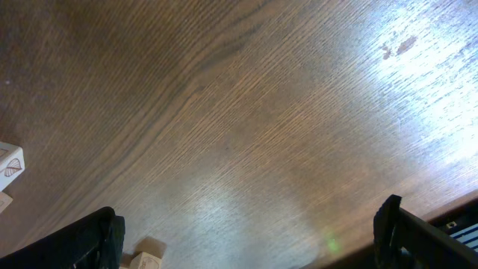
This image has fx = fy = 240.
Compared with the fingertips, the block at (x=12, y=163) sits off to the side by 20.1 centimetres to the left.
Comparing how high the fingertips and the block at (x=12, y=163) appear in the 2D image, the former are lower.
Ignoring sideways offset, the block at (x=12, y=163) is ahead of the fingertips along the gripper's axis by 11.1 centimetres.
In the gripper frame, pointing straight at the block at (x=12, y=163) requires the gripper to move down.
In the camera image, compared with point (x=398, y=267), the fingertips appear higher.
